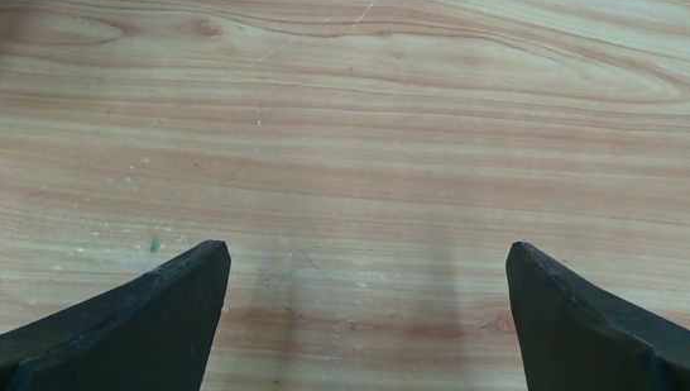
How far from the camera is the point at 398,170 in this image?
204 millimetres

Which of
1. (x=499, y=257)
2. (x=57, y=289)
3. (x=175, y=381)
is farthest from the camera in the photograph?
(x=499, y=257)

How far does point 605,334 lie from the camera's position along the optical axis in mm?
81

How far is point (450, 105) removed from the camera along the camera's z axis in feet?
0.712

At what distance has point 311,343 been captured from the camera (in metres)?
0.179

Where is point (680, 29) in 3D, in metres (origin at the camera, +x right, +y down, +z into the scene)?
(0.164, -0.081, 0.250)

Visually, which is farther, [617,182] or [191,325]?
[617,182]

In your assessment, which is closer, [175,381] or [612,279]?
[175,381]

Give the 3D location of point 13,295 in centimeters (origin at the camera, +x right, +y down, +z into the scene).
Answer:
(-10.0, 3.0, 17.3)

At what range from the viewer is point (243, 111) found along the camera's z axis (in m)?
0.204

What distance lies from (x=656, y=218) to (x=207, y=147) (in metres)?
0.179

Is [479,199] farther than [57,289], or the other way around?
[479,199]

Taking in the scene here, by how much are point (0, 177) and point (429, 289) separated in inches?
5.77

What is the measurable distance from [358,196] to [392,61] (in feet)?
0.201

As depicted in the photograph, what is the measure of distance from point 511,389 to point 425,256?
5.4cm

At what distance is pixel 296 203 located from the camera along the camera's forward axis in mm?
194

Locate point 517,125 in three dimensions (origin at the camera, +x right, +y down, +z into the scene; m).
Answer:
(0.071, -0.029, 0.218)

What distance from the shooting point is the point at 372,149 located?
20.6 centimetres

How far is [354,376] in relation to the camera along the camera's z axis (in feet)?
0.580

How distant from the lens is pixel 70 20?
0.208m

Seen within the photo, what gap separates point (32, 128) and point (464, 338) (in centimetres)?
16.4

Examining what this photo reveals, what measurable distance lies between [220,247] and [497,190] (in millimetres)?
111

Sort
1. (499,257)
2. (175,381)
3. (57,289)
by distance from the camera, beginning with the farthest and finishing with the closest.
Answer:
(499,257) > (57,289) > (175,381)
